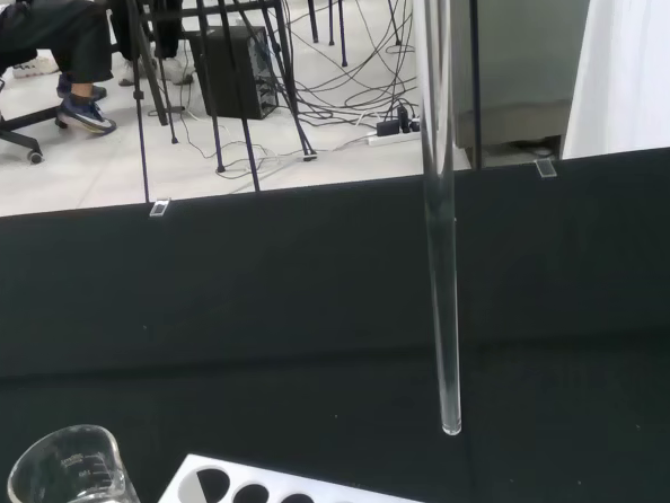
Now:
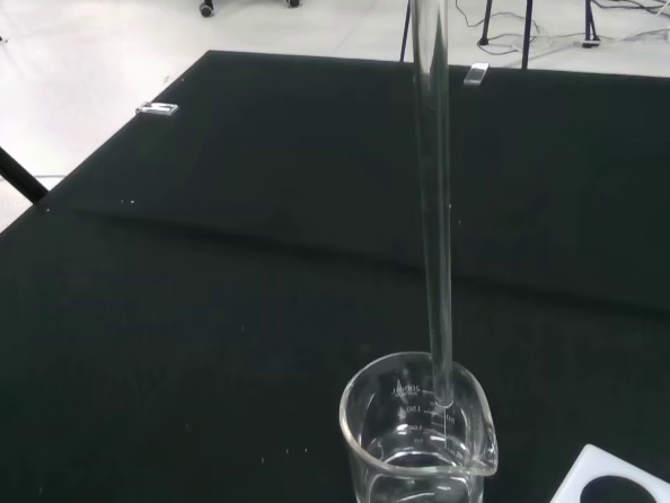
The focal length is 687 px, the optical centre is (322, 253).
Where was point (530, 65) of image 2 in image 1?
[261, 184]
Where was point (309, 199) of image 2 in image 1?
[17, 337]
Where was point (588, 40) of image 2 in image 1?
[306, 154]
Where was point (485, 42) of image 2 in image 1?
[222, 169]
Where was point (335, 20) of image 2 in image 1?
[80, 170]
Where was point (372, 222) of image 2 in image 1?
[73, 344]
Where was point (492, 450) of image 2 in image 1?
[121, 478]
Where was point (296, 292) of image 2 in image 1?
[6, 417]
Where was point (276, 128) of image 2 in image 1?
out of view
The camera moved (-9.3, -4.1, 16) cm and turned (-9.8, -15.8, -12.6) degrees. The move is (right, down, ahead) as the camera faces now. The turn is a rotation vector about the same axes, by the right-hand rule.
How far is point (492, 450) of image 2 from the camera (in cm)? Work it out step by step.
In image 1: (121, 478)
Lens distortion: small
Without the rotation = (121, 478) rotated by (9.8, 15.8, 12.6) degrees = (290, 322)
Shift in x = 290 - 492 = -202 px
Pixels from centre = 290 - 322 = -32 px
Depth = (focal length × move right - pixels from centre × move ahead) / shift = (687 × (-9.3) - (-32) × 16) / (-202) = (-6389.1 - (-512)) / (-202) = -5877.1 / (-202) = 29.1 cm
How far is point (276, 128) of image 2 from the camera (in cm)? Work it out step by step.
In image 1: out of view, so can't triangulate
Depth by eye ≈ 70.9 cm
